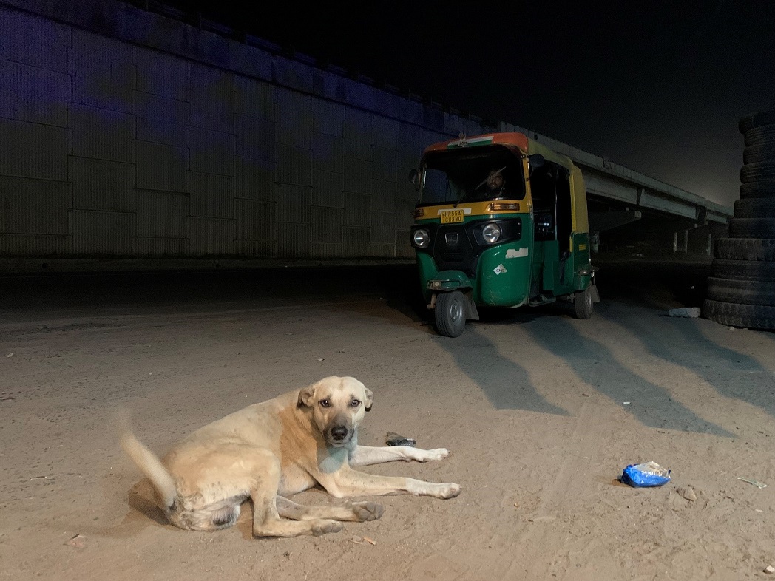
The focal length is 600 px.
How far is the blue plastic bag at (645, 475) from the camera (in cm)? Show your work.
Edges: (620, 478), (670, 476)
Physical span ≈ 31.7 cm
Span in the image = √((670 − 620)² + (478 − 476)²) = 50 px
Distance from the camera = focal length × physical span ÷ span in the image = 600 × 31.7 ÷ 50 = 380.4 cm
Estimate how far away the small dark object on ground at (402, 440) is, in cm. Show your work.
Edges: (385, 440), (416, 441)
Physical span ≈ 23.3 cm
Span in the image = √((416 − 385)² + (441 − 440)²) = 31 px
Distance from the camera = focal length × physical span ÷ span in the image = 600 × 23.3 ÷ 31 = 451.0 cm
